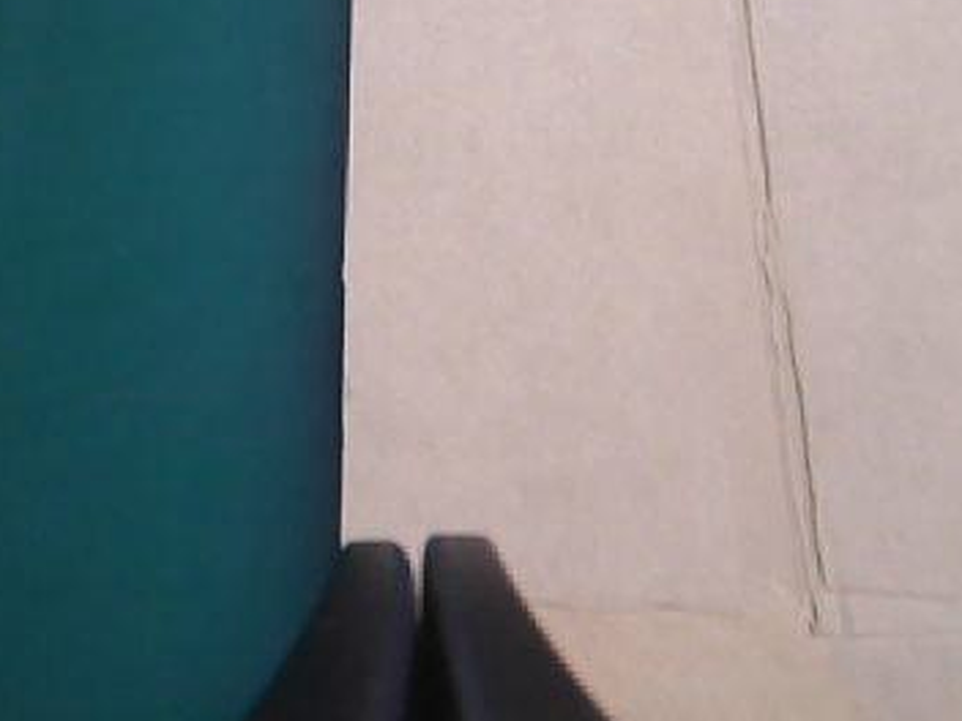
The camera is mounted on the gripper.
Q: How much approach distance remains between the fingertips and the box seen at 856,187?
A: ~19.7 centimetres
Q: What's the lateral misalignment of the box seen at 856,187 relative to the jaws?
A: right: 10.4 centimetres
